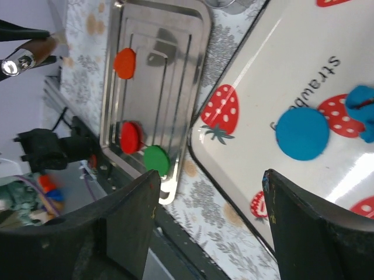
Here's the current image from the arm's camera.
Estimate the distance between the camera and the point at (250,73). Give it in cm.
approx. 32.3 centimetres

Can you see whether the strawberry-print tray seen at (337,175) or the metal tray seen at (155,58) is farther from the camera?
the metal tray

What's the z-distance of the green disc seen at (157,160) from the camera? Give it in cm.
approx. 48.2 centimetres

